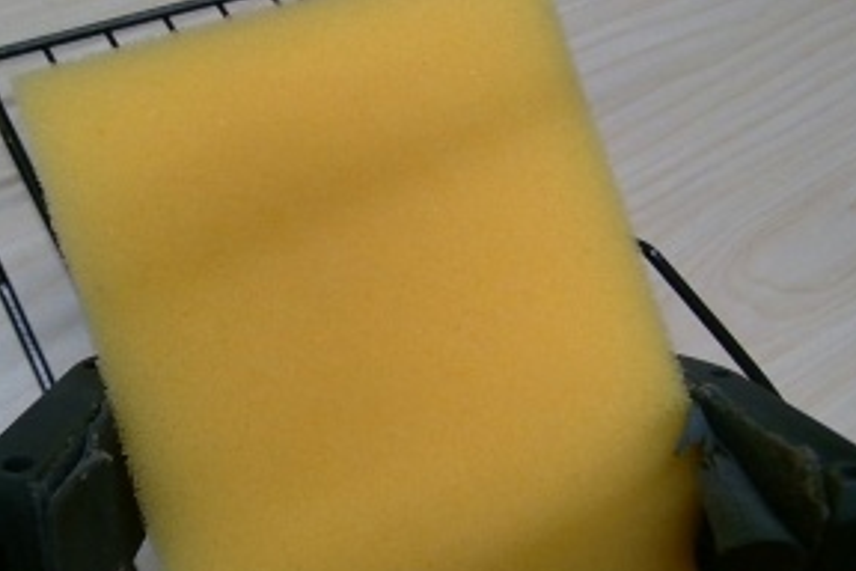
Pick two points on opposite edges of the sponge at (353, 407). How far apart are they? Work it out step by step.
Actual span ≈ 6.7 cm
Edge pixels: (136, 473), (654, 318)
Span in pixels = sqrt((654 - 136)^2 + (473 - 318)^2) = 541 px
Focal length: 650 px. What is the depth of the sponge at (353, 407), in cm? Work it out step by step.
Distance = focal length * actual span / span in pixels = 650 * 6.7 / 541 = 8.0 cm
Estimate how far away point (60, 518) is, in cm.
6.6
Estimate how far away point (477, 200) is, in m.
0.079
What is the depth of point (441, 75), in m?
0.080
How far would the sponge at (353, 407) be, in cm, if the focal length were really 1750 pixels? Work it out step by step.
Distance = focal length * actual span / span in pixels = 1750 * 6.7 / 541 = 21.7 cm
